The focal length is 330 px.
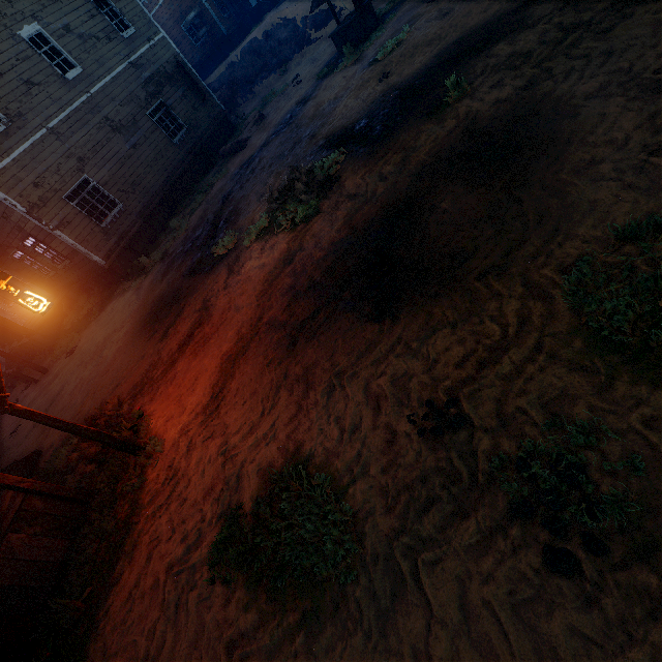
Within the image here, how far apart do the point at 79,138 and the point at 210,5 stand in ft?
68.1

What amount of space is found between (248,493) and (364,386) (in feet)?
6.16

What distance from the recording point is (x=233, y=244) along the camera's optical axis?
351 inches

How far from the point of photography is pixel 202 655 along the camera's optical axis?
3162 millimetres

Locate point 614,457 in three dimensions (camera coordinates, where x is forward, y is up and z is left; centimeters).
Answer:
(224, -86, -192)

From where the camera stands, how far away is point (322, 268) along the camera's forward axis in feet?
18.7

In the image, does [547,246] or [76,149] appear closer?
[547,246]

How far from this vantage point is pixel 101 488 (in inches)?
226

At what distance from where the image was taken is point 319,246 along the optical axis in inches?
243

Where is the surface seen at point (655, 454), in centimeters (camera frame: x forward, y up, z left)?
(216, -81, -212)

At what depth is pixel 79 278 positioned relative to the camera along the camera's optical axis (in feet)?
48.0

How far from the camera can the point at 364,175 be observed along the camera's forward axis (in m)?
6.61

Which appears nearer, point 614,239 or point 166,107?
point 614,239

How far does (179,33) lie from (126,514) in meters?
34.7

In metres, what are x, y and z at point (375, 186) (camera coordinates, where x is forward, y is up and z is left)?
(6.13, 2.67, -0.83)

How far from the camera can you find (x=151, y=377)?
24.0 ft

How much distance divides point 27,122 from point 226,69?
54.1 feet

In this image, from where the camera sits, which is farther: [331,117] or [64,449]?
[331,117]

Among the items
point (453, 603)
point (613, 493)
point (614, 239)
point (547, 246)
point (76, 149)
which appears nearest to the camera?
point (613, 493)

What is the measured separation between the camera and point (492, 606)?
2205 mm

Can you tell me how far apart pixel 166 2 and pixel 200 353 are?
32284 millimetres

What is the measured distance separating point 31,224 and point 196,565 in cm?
1385

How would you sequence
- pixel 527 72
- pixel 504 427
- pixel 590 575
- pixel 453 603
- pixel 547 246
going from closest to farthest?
pixel 590 575 < pixel 453 603 < pixel 504 427 < pixel 547 246 < pixel 527 72
